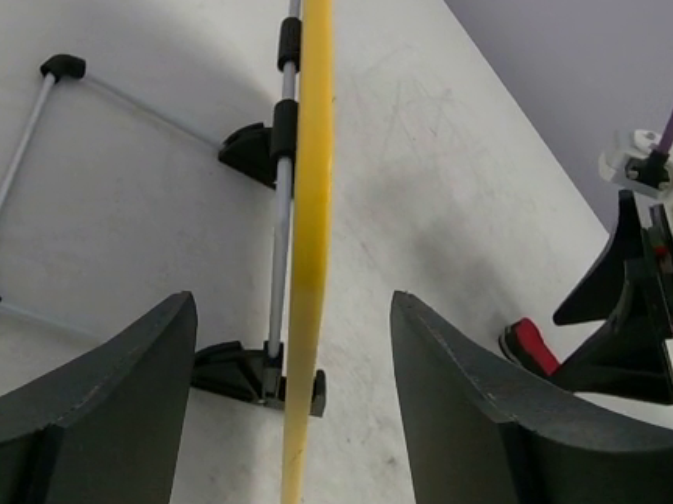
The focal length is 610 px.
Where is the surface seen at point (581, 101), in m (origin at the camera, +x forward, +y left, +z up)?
(0.842, -0.332, 0.204)

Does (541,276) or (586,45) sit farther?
(586,45)

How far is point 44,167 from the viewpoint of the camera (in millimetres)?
284

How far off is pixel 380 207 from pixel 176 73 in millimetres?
182

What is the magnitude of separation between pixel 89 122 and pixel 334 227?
17.4 cm

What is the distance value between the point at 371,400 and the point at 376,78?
336 mm

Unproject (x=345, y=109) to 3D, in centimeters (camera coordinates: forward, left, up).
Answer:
(51.1, -0.7, 11.9)

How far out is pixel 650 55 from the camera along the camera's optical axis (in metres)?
0.79

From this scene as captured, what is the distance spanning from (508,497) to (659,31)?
2.809 feet

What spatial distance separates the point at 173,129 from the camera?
359 millimetres

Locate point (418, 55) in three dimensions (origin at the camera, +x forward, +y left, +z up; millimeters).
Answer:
(688, -91, 222)

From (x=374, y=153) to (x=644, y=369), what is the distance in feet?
0.83

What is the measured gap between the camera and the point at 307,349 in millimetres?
117

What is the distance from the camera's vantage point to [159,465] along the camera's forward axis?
0.375ft

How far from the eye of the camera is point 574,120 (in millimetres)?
855

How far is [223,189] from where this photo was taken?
0.36 metres

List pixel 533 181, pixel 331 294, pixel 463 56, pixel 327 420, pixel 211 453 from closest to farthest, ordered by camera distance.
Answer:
1. pixel 211 453
2. pixel 327 420
3. pixel 331 294
4. pixel 533 181
5. pixel 463 56

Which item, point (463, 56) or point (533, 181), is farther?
point (463, 56)

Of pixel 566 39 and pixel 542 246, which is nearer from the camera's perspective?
pixel 542 246

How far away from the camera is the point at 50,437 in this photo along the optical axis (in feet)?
0.21

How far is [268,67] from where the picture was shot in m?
0.46

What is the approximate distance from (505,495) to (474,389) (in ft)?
0.06

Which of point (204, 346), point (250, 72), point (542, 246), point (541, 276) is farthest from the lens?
point (542, 246)
